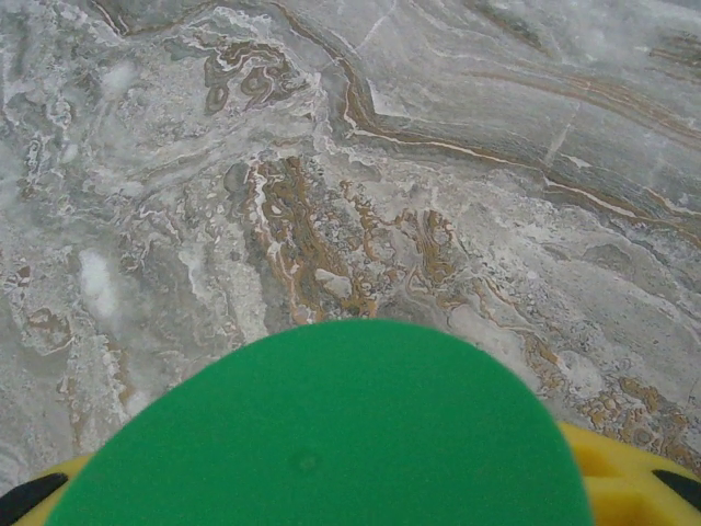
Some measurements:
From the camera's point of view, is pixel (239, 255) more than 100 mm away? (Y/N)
Y
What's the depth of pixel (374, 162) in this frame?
Close to 18.6 cm.
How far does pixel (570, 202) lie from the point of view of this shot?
Depth: 17.2 cm.
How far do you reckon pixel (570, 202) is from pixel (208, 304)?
Estimated: 15.0 cm.
